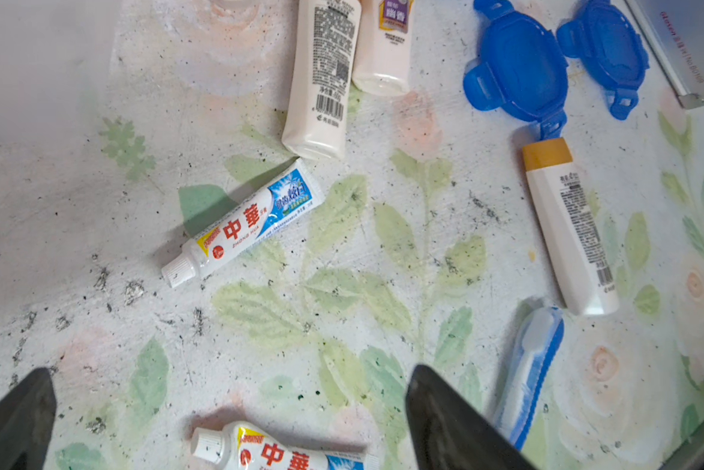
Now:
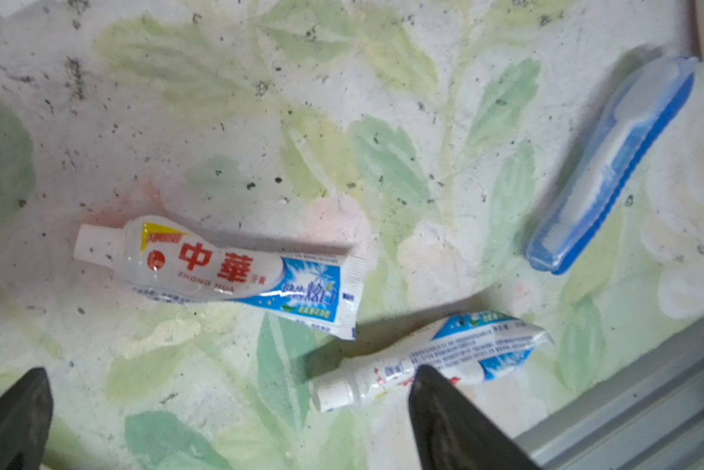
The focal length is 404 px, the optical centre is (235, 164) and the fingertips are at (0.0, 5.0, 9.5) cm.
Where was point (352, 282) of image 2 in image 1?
out of view
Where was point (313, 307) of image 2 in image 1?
out of view
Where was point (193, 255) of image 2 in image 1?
[271, 453]
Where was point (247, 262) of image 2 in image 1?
[306, 458]
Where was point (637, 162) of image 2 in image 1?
[542, 380]
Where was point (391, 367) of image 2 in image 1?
out of view
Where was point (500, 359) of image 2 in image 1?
out of view
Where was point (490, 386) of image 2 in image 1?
out of view
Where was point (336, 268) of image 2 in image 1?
[360, 464]
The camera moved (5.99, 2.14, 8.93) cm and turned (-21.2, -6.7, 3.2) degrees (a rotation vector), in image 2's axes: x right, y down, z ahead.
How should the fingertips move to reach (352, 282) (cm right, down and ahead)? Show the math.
Same point in image 1: out of view, so can't triangulate
Depth ≈ 15.2 cm
Right of the camera ≈ 4.4 cm
Down from the camera ≈ 4.2 cm
From the fingertips = (right, down, depth) − fingertips = (4.4, 4.2, 15.2) − (0.0, 5.0, 9.5) = (4.4, -0.8, 5.7) cm
If I closed now, would that point be between the fingertips? no
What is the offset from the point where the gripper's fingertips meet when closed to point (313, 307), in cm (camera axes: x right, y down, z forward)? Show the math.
Same point in image 1: out of view, so can't triangulate
Depth ≈ 14.2 cm
Right of the camera ≈ 2.7 cm
Down from the camera ≈ 4.7 cm
From the fingertips = (right, down, depth) − fingertips = (2.7, 4.7, 14.2) − (0.0, 5.0, 9.5) = (2.7, -0.3, 4.7) cm
If I closed now, would that point be between the fingertips? no
